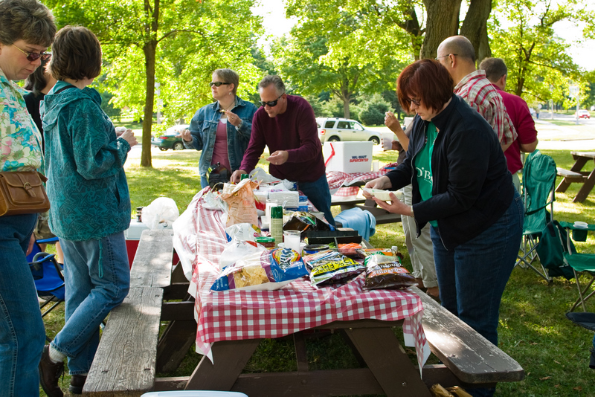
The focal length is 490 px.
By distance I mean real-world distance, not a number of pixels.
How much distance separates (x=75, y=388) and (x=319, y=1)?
17289 mm

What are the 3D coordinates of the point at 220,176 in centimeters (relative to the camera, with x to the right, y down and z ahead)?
(-70, -20, 449)

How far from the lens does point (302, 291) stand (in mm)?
1947

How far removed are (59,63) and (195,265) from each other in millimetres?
1133

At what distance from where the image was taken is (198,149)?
482cm

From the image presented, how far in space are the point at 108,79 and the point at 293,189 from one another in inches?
495

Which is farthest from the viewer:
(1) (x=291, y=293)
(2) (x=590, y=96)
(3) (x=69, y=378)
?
(2) (x=590, y=96)

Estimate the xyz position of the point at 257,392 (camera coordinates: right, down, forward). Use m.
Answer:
(-0.16, 0.78, 1.98)

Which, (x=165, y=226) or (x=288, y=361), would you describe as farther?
(x=165, y=226)

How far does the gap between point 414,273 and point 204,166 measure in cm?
216

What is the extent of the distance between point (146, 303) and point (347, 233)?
46.3 inches

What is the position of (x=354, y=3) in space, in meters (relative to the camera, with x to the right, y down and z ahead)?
(1.91, -6.55, 16.48)

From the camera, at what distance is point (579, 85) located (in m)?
17.1

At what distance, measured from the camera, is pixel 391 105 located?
4481cm

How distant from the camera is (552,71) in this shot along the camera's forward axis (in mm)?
17000

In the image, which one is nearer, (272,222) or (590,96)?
(272,222)

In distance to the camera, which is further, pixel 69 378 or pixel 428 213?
pixel 69 378

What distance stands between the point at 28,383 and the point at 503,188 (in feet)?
7.30

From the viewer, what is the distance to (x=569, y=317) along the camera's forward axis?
9.94ft

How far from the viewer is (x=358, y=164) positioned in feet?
20.5

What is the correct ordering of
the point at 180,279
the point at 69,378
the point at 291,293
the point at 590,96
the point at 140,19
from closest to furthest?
the point at 291,293 → the point at 69,378 → the point at 180,279 → the point at 140,19 → the point at 590,96

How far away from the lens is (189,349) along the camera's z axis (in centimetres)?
334

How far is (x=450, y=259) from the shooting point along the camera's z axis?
246cm
